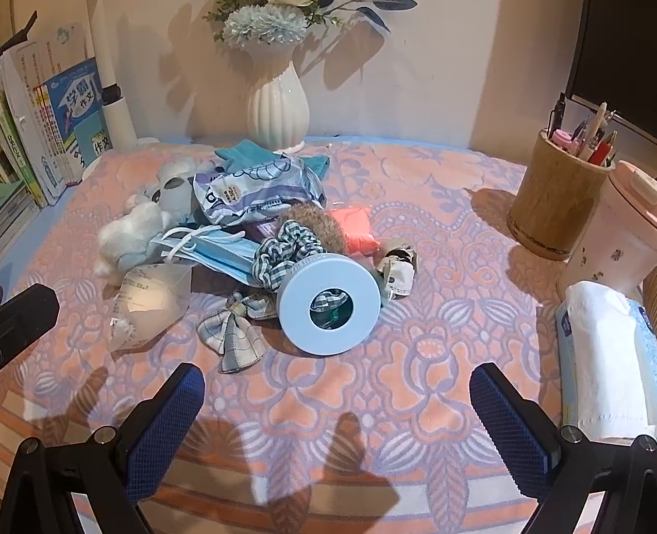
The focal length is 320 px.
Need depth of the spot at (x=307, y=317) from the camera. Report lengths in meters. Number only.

0.199

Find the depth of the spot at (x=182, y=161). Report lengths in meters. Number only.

0.335

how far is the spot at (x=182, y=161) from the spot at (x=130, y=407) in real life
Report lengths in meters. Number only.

0.274

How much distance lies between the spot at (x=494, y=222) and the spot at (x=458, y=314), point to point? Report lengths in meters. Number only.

0.147

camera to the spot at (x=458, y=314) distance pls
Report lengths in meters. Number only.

0.241

